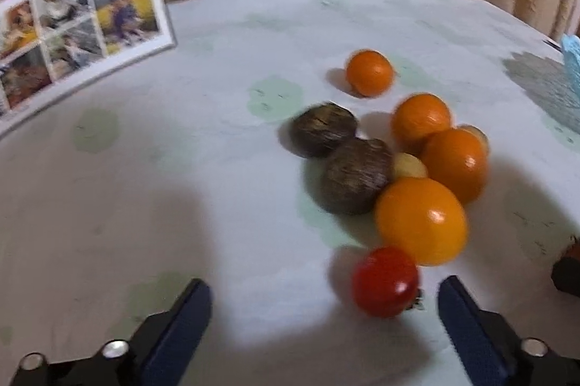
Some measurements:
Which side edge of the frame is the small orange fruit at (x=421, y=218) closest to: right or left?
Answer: Right.
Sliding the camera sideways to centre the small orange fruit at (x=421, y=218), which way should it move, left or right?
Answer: Right.
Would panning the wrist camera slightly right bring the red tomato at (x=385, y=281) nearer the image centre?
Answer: Yes.
